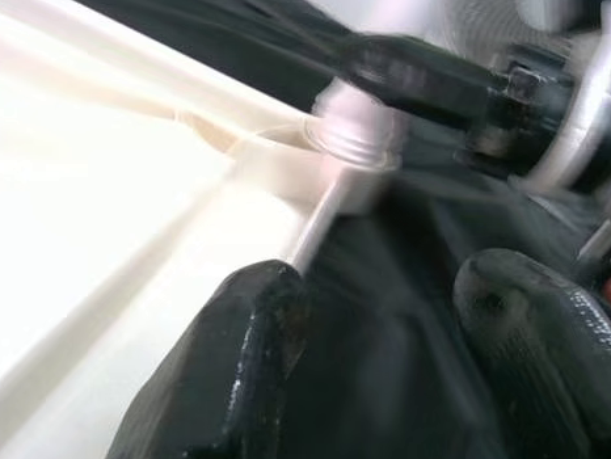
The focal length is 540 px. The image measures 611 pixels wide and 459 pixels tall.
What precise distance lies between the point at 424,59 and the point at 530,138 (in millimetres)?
56

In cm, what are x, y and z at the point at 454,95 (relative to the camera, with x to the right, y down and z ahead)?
(6.4, -5.8, 22.7)

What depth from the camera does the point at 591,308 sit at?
0.066m

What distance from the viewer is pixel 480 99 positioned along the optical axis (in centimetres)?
22.3

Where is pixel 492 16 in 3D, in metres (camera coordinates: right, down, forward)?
(0.092, -0.105, 0.259)

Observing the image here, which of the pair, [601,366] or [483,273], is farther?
[483,273]

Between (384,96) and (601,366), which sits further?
(384,96)

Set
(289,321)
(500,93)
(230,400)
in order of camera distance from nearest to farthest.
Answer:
(230,400), (289,321), (500,93)

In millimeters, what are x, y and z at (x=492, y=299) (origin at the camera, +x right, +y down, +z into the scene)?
(30, 11, 83)

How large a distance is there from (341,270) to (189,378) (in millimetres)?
199

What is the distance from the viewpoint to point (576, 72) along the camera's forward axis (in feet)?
0.705

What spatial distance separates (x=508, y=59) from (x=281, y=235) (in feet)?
0.413

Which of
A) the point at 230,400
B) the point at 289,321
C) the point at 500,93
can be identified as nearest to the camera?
the point at 230,400

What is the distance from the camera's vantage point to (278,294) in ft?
0.268

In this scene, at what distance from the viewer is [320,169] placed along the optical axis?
26.8cm

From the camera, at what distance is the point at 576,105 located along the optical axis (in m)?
0.210

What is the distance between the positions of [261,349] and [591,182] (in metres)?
0.207

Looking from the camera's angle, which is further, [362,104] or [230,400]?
[362,104]

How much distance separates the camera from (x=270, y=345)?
70 millimetres

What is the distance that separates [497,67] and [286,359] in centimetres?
19.3

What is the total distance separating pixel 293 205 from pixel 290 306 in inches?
7.43

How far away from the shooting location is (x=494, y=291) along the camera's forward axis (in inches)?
3.24

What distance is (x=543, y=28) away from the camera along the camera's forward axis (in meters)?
0.239
